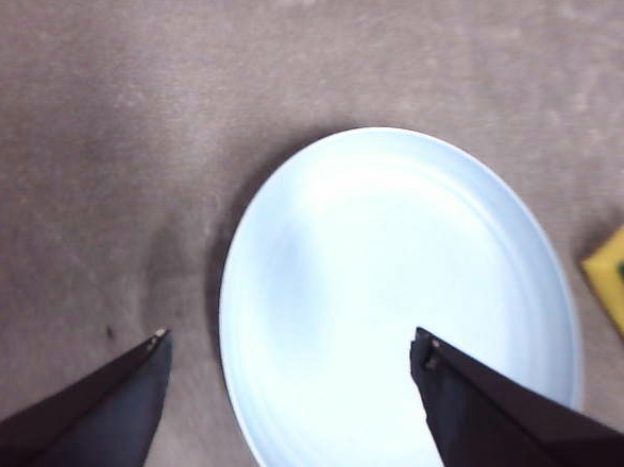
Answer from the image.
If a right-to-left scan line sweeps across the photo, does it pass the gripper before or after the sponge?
after
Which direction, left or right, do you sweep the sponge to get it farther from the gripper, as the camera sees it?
right
